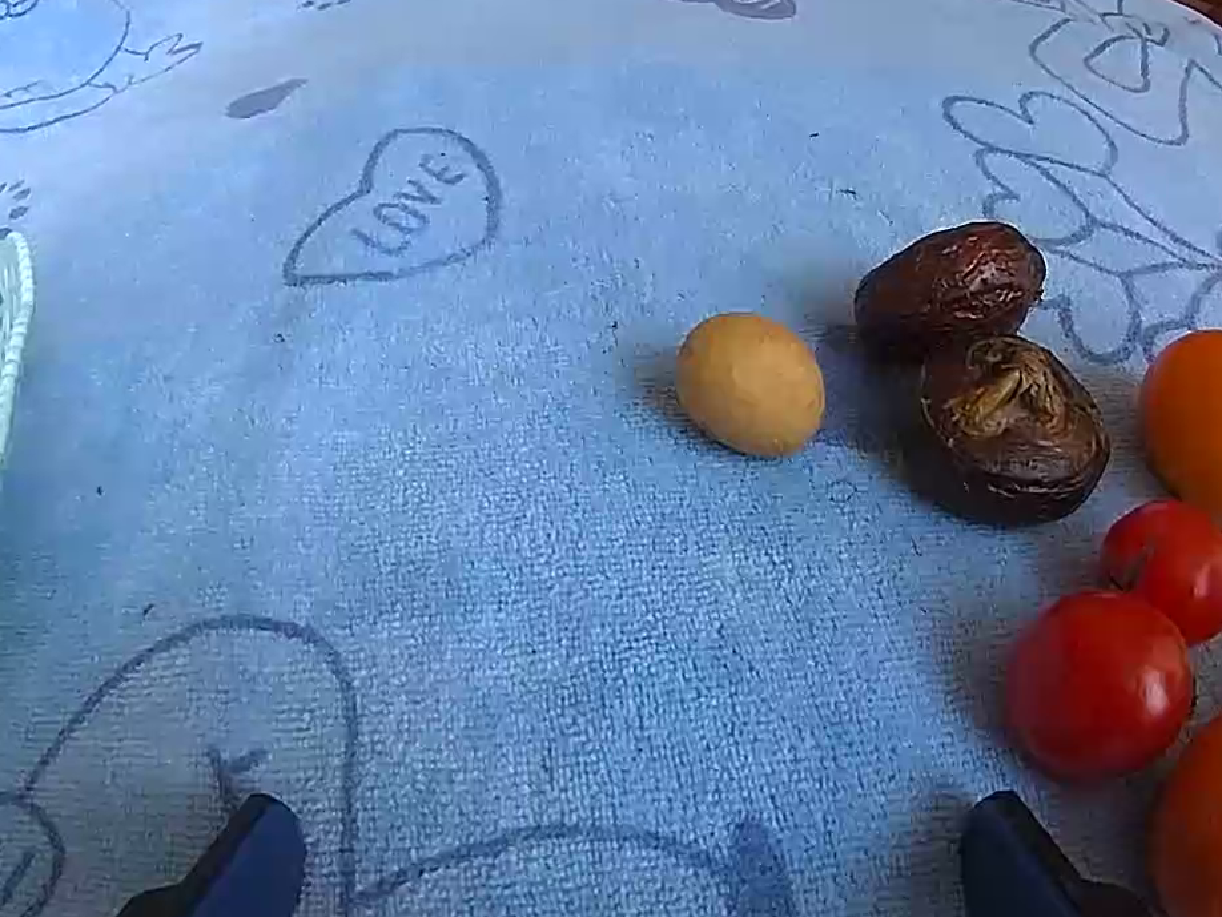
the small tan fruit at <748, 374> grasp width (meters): 0.028
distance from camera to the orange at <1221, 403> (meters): 0.125
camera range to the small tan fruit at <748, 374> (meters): 0.135
